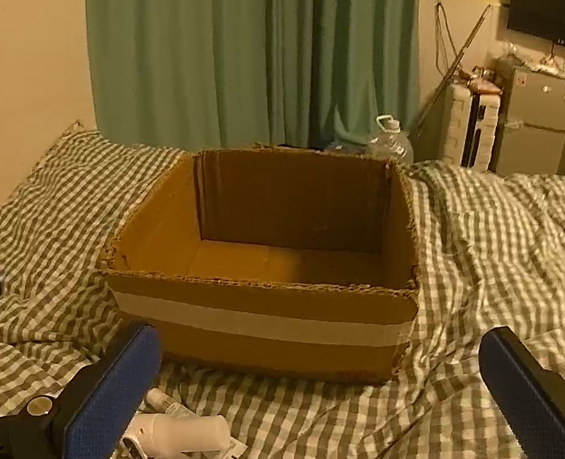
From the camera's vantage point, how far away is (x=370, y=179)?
1.538 ft

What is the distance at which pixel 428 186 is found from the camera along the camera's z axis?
2.216ft

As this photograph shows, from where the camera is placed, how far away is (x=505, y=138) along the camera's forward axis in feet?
5.792

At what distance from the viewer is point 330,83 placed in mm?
2281

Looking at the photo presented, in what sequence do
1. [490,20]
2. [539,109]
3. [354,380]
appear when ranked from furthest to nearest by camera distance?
[490,20]
[539,109]
[354,380]

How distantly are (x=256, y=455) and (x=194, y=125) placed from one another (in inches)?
59.02

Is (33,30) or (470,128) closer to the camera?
(33,30)

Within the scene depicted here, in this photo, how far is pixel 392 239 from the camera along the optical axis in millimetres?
428

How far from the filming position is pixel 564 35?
1624mm

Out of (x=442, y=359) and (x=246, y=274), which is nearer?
(x=442, y=359)

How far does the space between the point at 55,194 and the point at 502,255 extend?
782mm

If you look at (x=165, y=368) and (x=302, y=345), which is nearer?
(x=302, y=345)

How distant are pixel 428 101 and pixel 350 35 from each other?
638 mm

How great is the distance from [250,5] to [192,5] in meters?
0.673

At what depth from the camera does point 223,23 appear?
1.627 m

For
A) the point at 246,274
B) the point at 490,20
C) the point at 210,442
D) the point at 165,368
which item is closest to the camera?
the point at 210,442

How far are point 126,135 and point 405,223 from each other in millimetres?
1136

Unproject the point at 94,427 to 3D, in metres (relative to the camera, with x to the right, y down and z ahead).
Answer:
(-0.043, 0.044, 0.071)

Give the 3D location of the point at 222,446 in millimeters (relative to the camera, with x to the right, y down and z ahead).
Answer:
(-57, 189, 295)

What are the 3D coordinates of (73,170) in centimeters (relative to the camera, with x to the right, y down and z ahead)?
(-43.9, -11.7, 70.8)

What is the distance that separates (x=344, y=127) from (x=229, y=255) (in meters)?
1.916

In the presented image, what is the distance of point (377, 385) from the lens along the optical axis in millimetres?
358

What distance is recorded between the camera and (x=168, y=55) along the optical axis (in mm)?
1313
